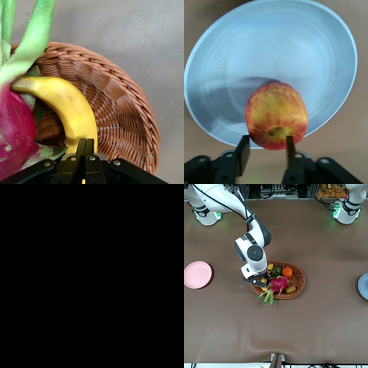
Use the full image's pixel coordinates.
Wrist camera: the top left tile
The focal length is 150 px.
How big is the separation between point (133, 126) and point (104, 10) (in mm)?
160

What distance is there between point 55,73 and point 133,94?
0.093 m

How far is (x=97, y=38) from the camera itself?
0.687 ft

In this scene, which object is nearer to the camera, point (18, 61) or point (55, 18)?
point (18, 61)

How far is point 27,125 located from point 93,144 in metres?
0.063

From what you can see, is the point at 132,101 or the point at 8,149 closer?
the point at 8,149

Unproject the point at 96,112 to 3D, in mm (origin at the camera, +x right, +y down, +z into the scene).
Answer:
(7, 29, 215)

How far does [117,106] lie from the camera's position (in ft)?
0.662

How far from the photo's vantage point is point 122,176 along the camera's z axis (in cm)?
9.9

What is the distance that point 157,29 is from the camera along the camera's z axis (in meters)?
0.208

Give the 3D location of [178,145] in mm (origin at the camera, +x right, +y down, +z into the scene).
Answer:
(141, 87, 235)

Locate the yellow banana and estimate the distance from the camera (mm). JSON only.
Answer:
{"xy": [67, 105], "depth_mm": 143}

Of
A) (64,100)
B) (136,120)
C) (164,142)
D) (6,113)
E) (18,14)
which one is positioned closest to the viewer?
(6,113)

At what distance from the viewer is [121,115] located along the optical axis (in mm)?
204

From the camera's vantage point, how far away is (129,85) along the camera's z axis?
15.4 cm

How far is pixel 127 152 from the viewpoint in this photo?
0.657 feet

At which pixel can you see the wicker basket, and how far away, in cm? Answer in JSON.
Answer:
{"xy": [126, 111], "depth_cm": 18.6}

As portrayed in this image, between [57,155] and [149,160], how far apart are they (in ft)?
0.337

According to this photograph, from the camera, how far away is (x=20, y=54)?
0.376 ft
